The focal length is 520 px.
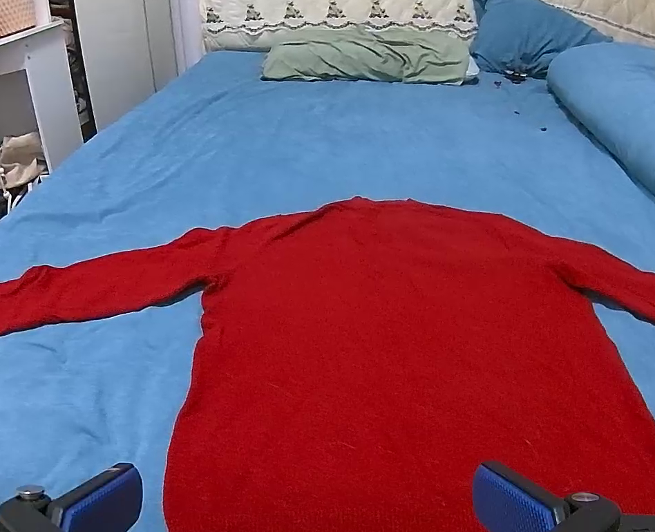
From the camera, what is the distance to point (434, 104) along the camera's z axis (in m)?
1.27

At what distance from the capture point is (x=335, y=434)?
0.42 metres

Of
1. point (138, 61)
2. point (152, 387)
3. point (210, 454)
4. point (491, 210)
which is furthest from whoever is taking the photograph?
point (138, 61)

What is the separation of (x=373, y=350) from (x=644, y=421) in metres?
0.29

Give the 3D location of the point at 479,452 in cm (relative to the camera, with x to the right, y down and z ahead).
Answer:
(13.0, 15.3, 39.9)

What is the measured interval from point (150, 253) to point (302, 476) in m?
0.40

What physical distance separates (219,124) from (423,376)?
860mm

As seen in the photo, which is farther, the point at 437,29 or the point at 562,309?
the point at 437,29

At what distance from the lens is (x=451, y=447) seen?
15.90 inches

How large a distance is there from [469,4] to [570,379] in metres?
1.65

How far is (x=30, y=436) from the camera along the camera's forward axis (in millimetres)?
405

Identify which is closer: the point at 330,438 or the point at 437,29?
the point at 330,438

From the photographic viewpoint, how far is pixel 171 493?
0.36m

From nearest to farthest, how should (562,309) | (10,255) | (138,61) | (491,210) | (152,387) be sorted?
(152,387), (562,309), (10,255), (491,210), (138,61)

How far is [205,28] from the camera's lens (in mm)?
1867

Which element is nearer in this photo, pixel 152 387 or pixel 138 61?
pixel 152 387

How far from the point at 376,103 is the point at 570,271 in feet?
2.65

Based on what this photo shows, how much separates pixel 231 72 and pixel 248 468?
1.44 m

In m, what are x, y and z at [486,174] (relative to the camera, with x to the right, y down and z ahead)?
(0.287, -0.173, 0.894)

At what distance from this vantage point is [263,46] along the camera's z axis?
186.6 cm

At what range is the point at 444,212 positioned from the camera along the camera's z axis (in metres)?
0.75

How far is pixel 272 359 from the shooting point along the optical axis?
495mm

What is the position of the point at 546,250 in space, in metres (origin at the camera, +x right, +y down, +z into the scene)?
(0.297, -0.029, 0.654)
